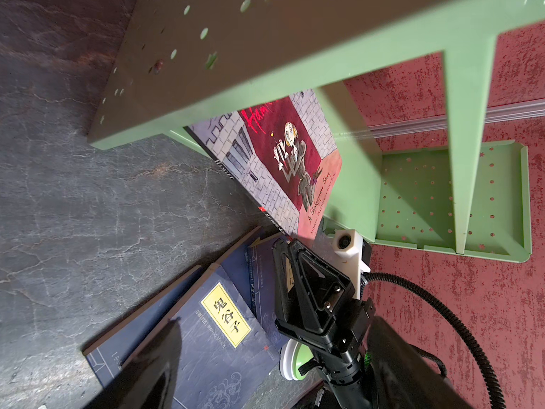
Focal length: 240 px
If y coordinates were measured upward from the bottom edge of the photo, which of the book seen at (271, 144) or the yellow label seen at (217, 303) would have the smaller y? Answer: the yellow label
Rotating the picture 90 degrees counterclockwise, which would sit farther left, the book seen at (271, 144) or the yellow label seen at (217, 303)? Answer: the book
